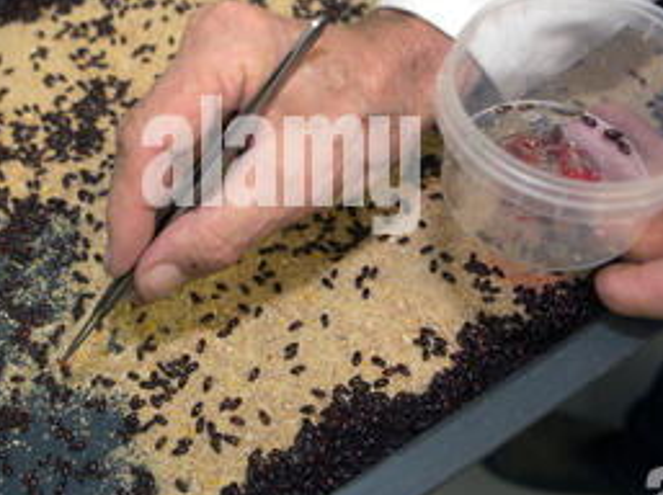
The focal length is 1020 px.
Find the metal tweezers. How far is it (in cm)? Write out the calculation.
Location: (202, 176)
Endpoints: (63, 362), (323, 19)
Apparent size = sqrt((323 - 63)^2 + (362 - 19)^2) = 430 px
Real size ≈ 12.6 cm
Depth = focal length * real size / apparent size = 1020 * 12.6 / 430 = 29.9 cm
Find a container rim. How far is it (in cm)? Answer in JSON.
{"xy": [550, 181], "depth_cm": 24.0}
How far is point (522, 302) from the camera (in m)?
0.325
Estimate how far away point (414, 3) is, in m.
0.318
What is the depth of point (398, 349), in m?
0.318
